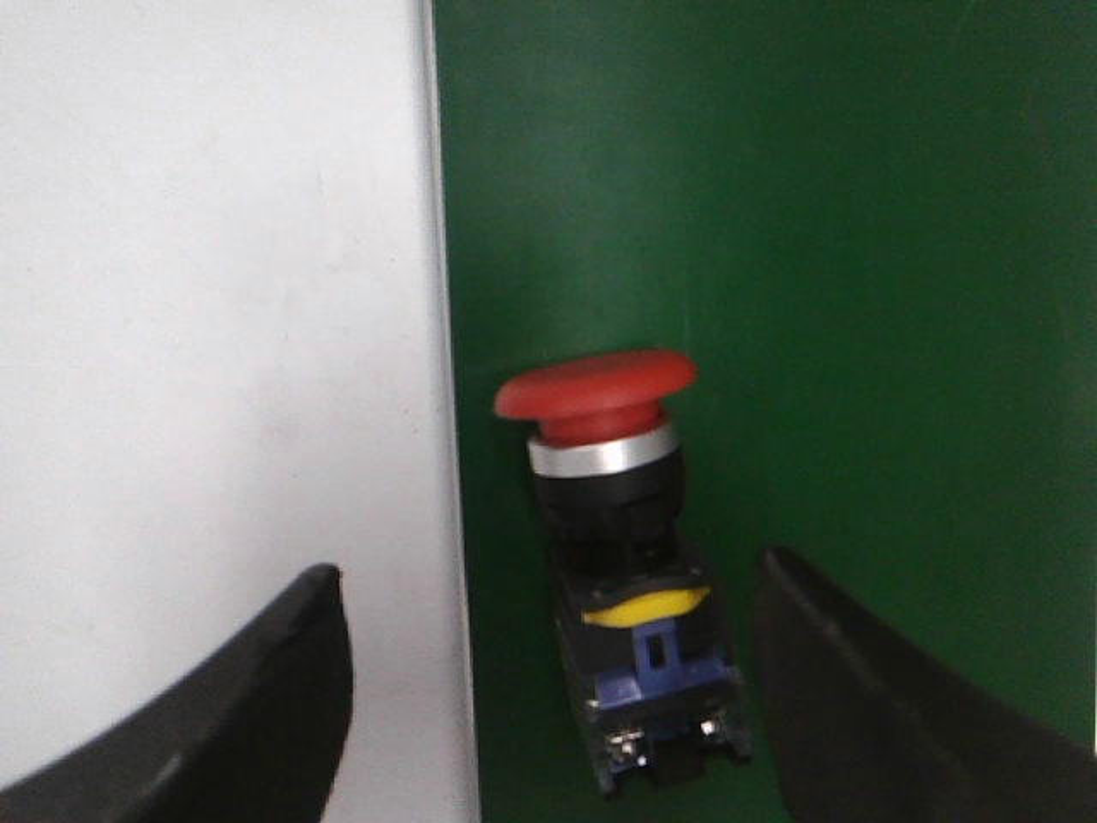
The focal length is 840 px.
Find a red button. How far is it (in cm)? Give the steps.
Location: (600, 398)
Edge pixels: (500, 415), (689, 383)
Size in pixels = √((689 - 500)² + (415 - 383)²) = 192 px
Physical size ≈ 3.7 cm
Depth = focal length × physical size / size in pixels = 840 × 3.7 / 192 = 16.2 cm
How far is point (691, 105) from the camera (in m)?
0.179
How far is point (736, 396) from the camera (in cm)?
18.8
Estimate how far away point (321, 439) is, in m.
0.248
